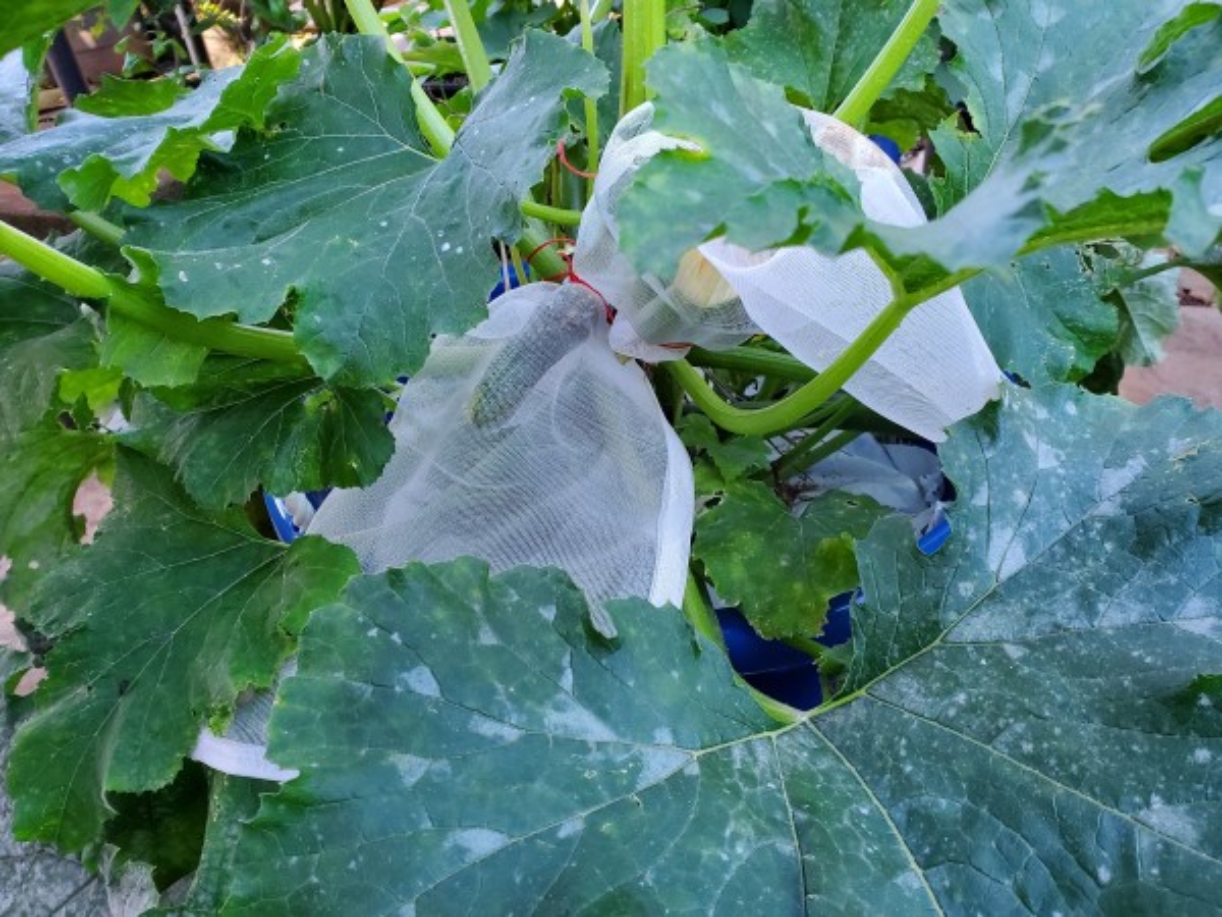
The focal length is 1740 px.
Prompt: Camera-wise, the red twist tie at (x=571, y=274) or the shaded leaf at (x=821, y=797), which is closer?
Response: Looks like the shaded leaf.

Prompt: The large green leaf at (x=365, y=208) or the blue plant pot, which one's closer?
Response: The closer one is the large green leaf.

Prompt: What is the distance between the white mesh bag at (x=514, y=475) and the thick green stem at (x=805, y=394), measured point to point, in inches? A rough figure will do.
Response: Roughly 6 in.

